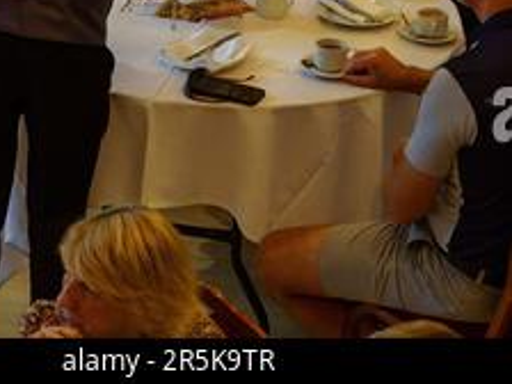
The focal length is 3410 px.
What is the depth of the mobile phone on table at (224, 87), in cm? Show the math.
Edges: (186, 75), (261, 101)
Real span ≈ 16.7 cm
Apparent span = sqrt((261 - 186)^2 + (101 - 75)^2) = 79 px
Distance from the camera = focal length * real span / apparent span = 3410 * 16.7 / 79 = 720.8 cm
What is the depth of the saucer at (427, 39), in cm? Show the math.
Edges: (397, 33), (457, 40)
Real span ≈ 13.4 cm
Apparent span = sqrt((457 - 397)^2 + (40 - 33)^2) = 60 px
Distance from the camera = focal length * real span / apparent span = 3410 * 13.4 / 60 = 761.6 cm
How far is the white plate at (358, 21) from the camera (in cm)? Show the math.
Edges: (315, 10), (391, 24)
Real span ≈ 17.5 cm
Apparent span = sqrt((391 - 315)^2 + (24 - 10)^2) = 77 px
Distance from the camera = focal length * real span / apparent span = 3410 * 17.5 / 77 = 775.0 cm
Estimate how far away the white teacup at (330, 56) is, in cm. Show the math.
Edges: (330, 37), (330, 75)
Real span ≈ 8.0 cm
Apparent span = 75 - 37 = 38 px
Distance from the camera = focal length * real span / apparent span = 3410 * 8.0 / 38 = 717.9 cm
